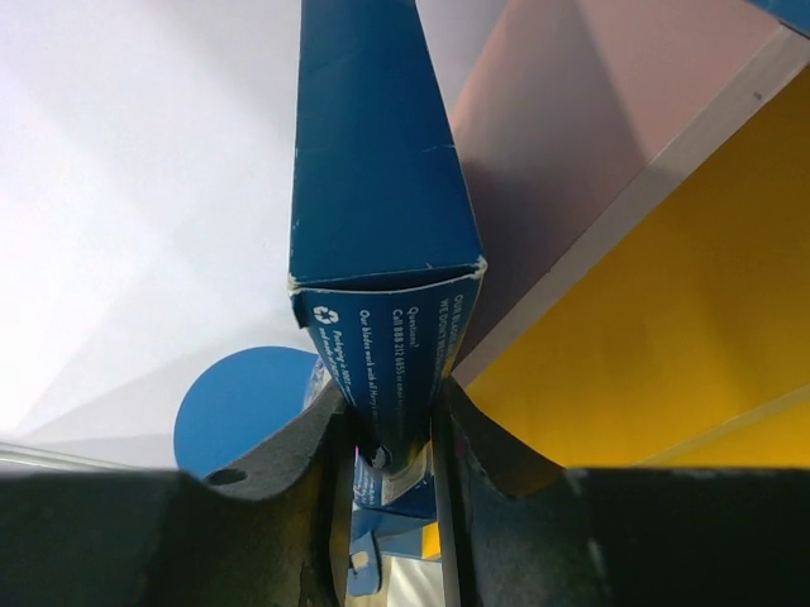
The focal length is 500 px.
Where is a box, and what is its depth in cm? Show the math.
Pixel: (386, 259)
Edges: (291, 236), (477, 236)
Span in the image = 477 - 291 = 186 px
True span: about 3.0 cm
Depth = focal length * true span / span in the image = 500 * 3.0 / 186 = 8.1 cm
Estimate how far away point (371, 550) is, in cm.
18.8
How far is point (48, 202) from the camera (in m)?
0.451
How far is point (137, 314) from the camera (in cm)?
58.1
